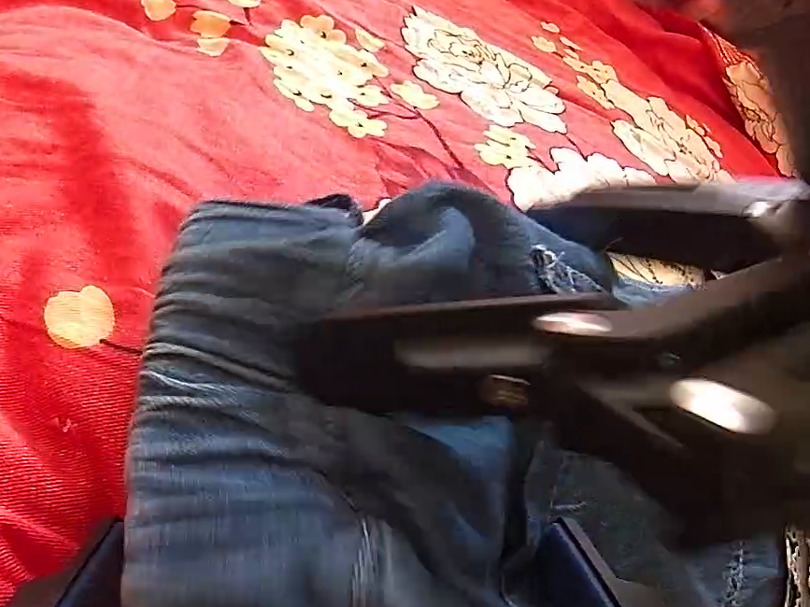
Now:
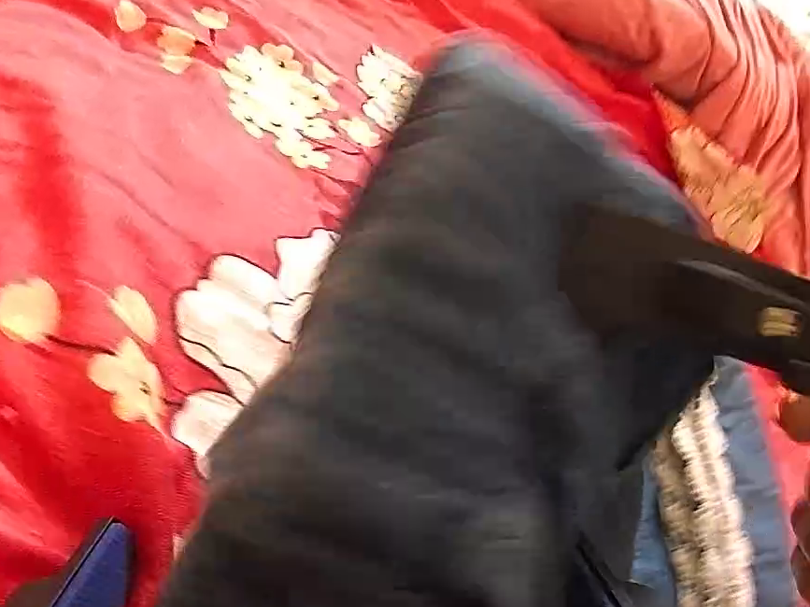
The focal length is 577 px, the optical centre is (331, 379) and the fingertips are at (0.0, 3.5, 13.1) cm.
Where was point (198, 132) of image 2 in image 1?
[244, 112]
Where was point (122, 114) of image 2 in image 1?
[162, 103]
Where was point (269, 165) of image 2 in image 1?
[324, 138]
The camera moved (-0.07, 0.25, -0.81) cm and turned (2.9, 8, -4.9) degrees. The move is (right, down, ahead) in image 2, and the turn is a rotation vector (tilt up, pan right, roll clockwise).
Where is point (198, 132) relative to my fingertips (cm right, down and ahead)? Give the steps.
Same point in image 1: (244, 112)
Lens distortion: too large to triangulate
Estimated depth ≈ 19.3 cm
Right of the camera ≈ -4.9 cm
Down from the camera ≈ -9.0 cm
Offset = (right, down, depth) − fingertips = (-4.9, -9.0, 19.3) − (0.0, 3.5, 13.1) = (-4.9, -12.5, 6.2) cm
If I closed now, would that point be between the fingertips? no
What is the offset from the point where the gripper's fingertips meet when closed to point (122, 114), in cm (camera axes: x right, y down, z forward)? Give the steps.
Same point in image 1: (162, 103)
Lens distortion: too large to triangulate
Estimated depth ≈ 17.3 cm
Right of the camera ≈ -7.1 cm
Down from the camera ≈ -9.1 cm
Offset = (right, down, depth) − fingertips = (-7.1, -9.1, 17.3) − (0.0, 3.5, 13.1) = (-7.1, -12.6, 4.2) cm
If I closed now, would that point be between the fingertips? no
